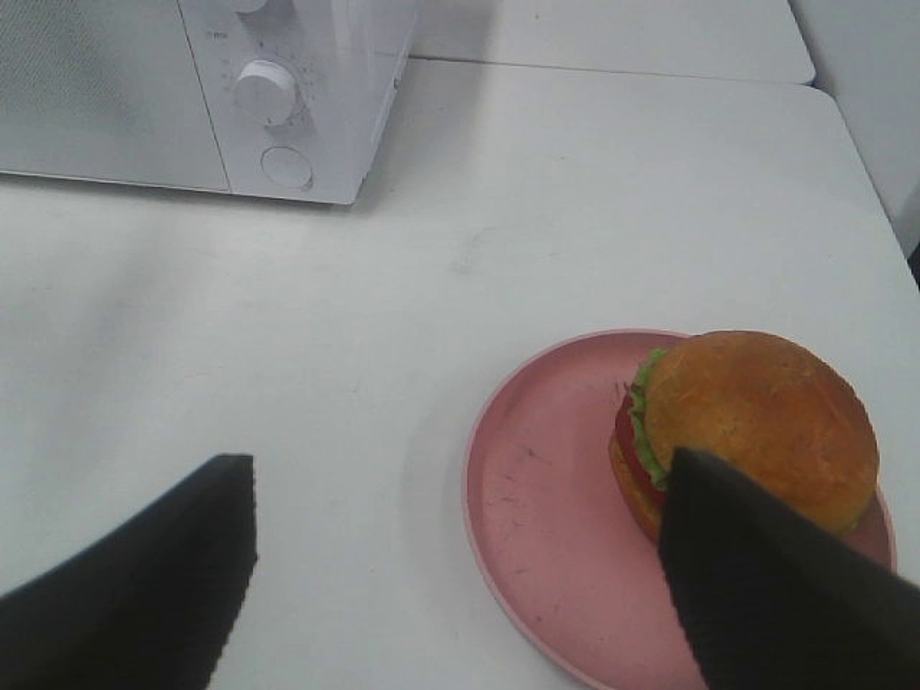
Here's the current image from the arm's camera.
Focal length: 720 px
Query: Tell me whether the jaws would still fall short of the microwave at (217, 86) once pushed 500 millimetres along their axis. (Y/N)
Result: N
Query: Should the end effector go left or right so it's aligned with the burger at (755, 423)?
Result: right
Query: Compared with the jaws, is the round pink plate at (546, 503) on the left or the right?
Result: right
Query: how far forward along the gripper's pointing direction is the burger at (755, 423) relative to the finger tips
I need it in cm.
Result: 16.6
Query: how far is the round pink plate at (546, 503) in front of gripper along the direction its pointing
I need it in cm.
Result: 22.1
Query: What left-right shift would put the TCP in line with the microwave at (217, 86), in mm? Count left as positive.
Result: +149
